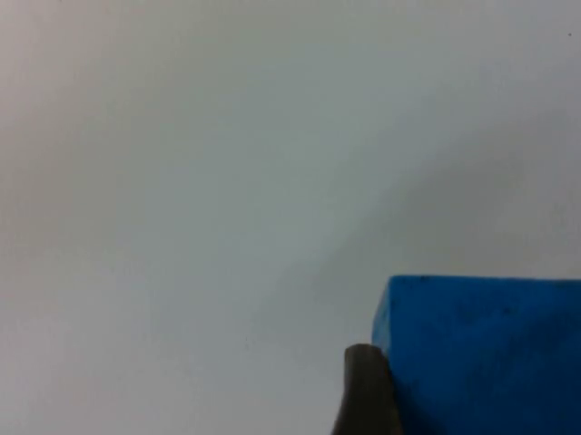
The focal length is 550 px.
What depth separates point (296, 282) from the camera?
315 millimetres

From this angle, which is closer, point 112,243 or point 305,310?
point 305,310

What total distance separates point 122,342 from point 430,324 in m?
0.240

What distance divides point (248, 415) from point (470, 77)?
243 mm

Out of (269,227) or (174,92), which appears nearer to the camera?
(269,227)

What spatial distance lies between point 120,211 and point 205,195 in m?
0.052

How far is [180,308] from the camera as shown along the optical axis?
0.314m

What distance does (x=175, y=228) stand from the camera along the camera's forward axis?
1.081 ft

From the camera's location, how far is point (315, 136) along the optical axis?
13.51 inches

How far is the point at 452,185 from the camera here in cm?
32.7

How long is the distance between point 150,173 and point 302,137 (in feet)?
0.318

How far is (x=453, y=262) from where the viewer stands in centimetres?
31.2

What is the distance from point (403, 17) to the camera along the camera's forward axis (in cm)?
36.7

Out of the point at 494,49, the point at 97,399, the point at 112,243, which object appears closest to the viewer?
the point at 97,399

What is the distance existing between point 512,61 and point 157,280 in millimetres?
257

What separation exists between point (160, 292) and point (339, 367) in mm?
110

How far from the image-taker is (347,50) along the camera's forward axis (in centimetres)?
36.2

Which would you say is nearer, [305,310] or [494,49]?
[305,310]

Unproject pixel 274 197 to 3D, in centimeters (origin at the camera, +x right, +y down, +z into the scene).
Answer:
(-0.9, -2.2, 33.2)

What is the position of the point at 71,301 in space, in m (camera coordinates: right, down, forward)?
(-0.125, 0.039, 0.320)

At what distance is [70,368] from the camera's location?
308 millimetres

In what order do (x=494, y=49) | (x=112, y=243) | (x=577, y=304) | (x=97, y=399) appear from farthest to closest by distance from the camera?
(x=494, y=49) > (x=112, y=243) > (x=97, y=399) > (x=577, y=304)

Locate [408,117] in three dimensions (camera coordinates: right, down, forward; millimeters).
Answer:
(73, -72, 343)
